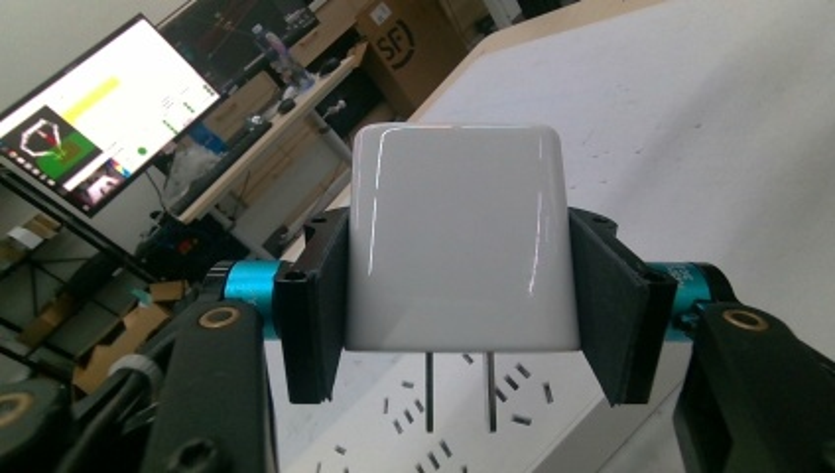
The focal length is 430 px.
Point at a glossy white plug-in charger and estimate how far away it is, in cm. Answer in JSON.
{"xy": [461, 282], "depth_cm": 7.6}
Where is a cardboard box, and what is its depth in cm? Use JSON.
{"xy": [416, 44], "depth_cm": 250.5}
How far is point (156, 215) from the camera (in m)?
2.648
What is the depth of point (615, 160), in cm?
26.4
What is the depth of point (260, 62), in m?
1.642
